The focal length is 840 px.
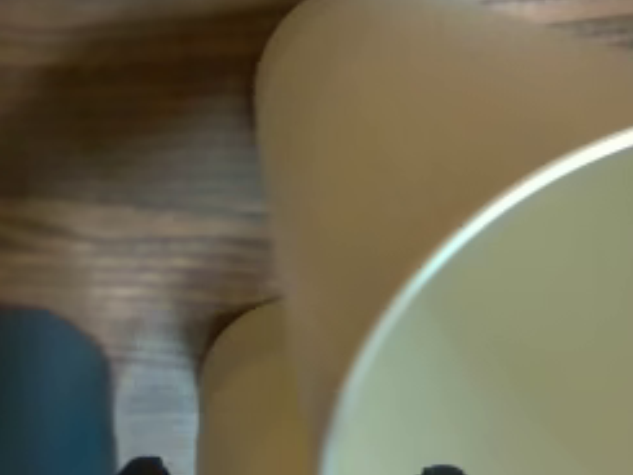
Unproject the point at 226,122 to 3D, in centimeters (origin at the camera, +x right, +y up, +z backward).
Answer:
(-2.7, 3.5, -25.2)

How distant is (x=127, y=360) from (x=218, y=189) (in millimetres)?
68

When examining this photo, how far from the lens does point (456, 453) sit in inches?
6.70

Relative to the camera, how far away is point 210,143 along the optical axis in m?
0.254

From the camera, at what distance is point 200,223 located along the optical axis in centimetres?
26.5

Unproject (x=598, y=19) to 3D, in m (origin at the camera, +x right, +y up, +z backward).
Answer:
(0.087, 0.067, -0.257)

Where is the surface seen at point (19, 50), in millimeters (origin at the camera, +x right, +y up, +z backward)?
(-84, 53, -233)

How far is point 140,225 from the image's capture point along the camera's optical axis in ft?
0.859

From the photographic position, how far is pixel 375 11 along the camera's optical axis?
0.662 ft

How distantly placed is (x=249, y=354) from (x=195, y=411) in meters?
0.042

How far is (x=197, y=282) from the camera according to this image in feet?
0.898

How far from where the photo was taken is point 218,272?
0.273m

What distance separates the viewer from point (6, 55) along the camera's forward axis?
0.764 feet

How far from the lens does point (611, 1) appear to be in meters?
0.256
